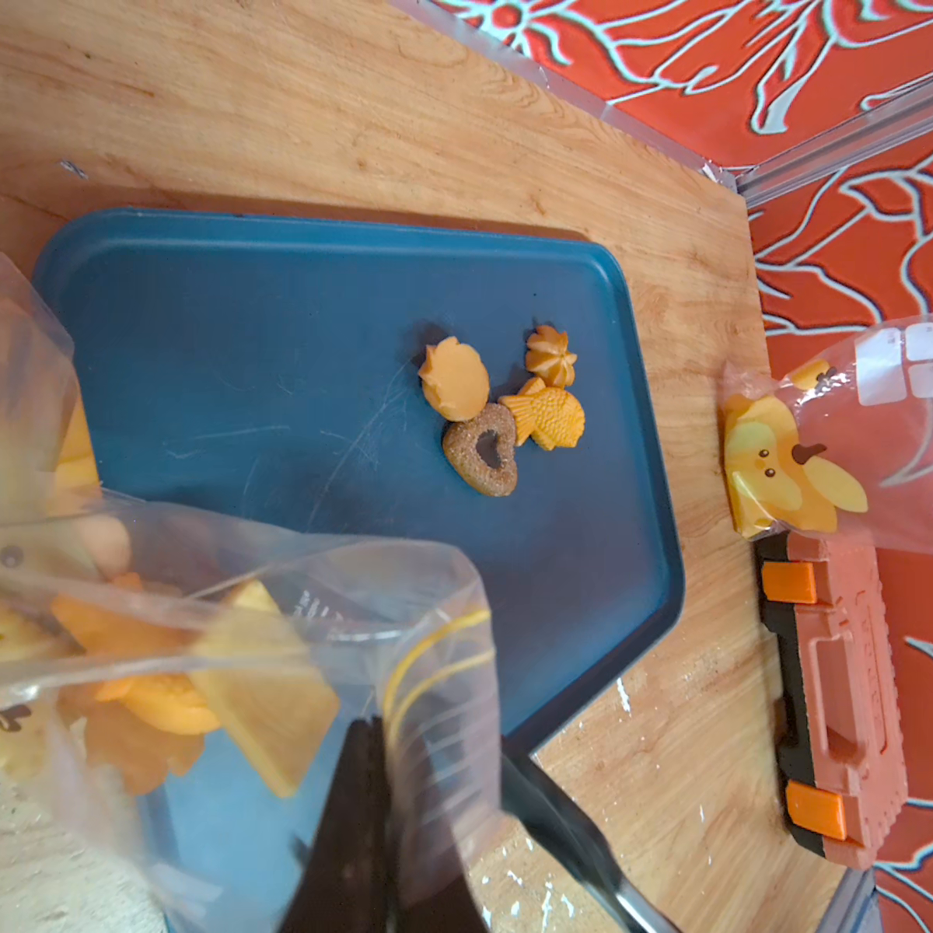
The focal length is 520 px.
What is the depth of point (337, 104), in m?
0.269
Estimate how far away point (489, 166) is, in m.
0.339
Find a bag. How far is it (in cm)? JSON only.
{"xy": [892, 442], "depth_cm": 41.3}
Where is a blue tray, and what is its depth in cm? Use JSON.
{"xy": [249, 328], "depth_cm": 22.2}
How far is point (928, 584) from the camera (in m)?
0.566
